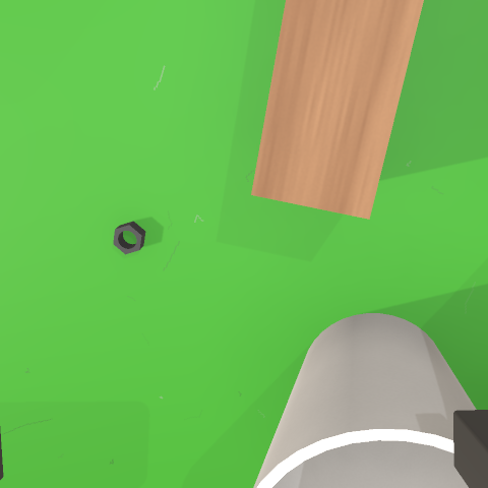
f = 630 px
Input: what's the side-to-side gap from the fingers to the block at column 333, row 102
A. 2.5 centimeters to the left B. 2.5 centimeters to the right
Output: B
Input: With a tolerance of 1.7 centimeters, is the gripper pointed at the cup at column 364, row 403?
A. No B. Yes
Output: A
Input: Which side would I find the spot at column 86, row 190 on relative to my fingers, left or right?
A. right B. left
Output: B
